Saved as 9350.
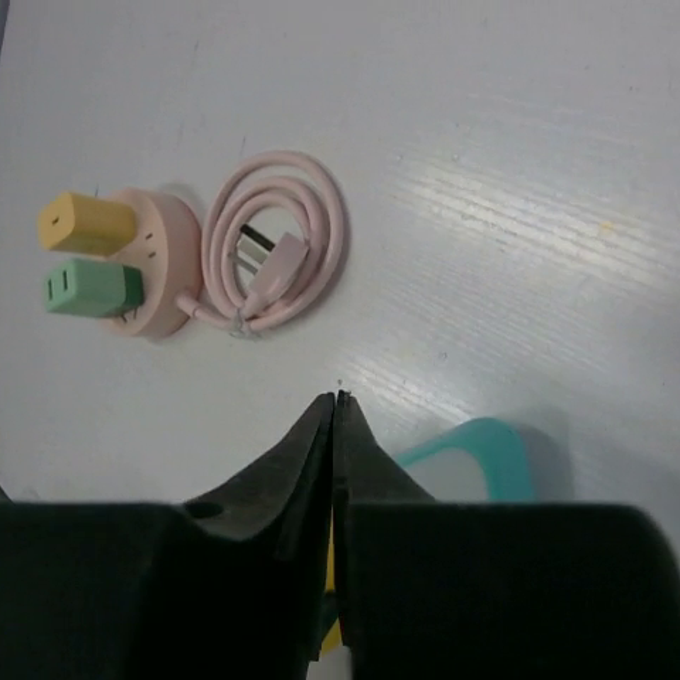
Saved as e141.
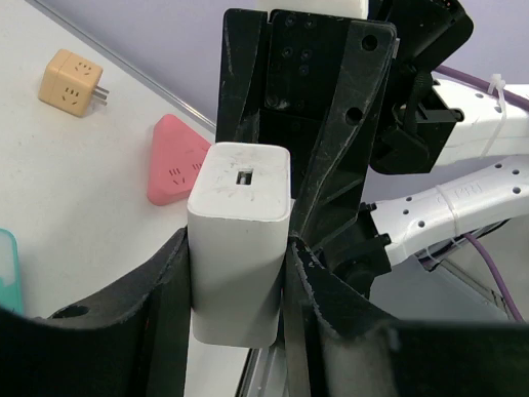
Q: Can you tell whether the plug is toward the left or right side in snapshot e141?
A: Left.
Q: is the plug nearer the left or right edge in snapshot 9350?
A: Left.
